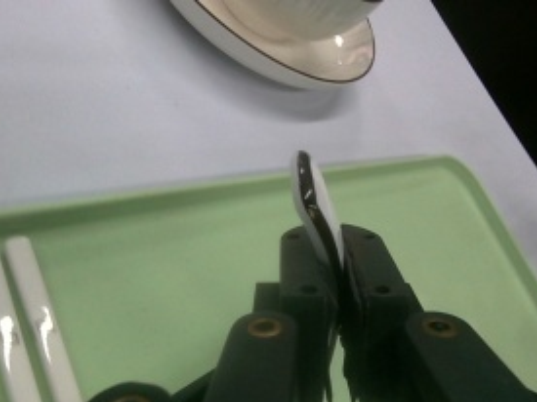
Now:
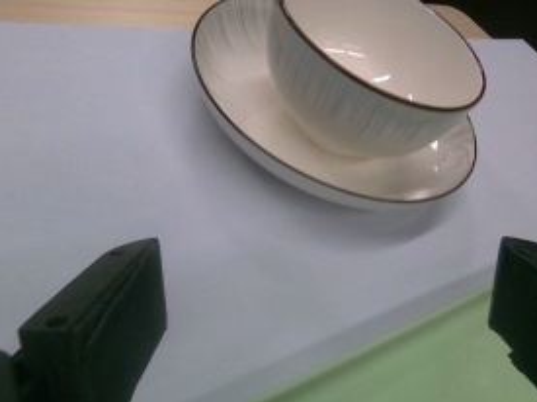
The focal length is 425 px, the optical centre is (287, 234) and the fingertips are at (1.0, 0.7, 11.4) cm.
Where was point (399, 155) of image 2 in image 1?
[309, 39]
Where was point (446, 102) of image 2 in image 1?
out of view
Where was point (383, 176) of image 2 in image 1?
[293, 59]
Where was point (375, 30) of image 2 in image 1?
out of view
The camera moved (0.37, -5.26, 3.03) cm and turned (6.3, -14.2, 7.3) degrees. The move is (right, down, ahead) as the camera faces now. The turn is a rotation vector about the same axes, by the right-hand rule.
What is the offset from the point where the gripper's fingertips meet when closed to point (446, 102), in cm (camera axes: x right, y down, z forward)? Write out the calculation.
Match in image 1: out of view, so can't triangulate
Estimated depth ~ 22.8 cm
Right of the camera = (x - centre x) * depth / focal length = (446 - 287) * 22.8 / 425 = 8.5 cm
Down from the camera = (y - centre y) * depth / focal length = (102 - 234) * 22.8 / 425 = -7.1 cm
Offset = (right, down, depth) - fingertips = (8.5, -7.1, 22.8) - (1.0, 0.7, 11.4) = (7.5, -7.8, 11.4) cm
Is that point where the fingertips would close? no
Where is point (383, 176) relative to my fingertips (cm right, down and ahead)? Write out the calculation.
Match in image 1: (293, 59)
Lens distortion: small
Corrected for the turn = (293, 59) rotated by (-6.3, 14.2, -7.3) degrees = (379, 101)
Parallax in y = 101 - 176 = -75 px
Pixels from centre = 101 - 234 = -133 px
Depth = (focal length * move down - pixels from centre * move ahead) / parallax = (425 * (-5.26) - (-133) * 3.03) / (-75) = (-2235.5 - (-402.99)) / (-75) = -1832.51 / (-75) = 24.4 cm
Right of the camera = (x - centre x) * depth / focal length = (383 - 287) * 24.4 / 425 = 5.5 cm
Down from the camera = (y - centre y) * depth / focal length = (176 - 234) * 24.4 / 425 = -3.3 cm
Offset = (right, down, depth) - fingertips = (5.5, -3.3, 24.4) - (1.0, 0.7, 11.4) = (4.5, -4.0, 13.0) cm
Is that point where the fingertips would close? no
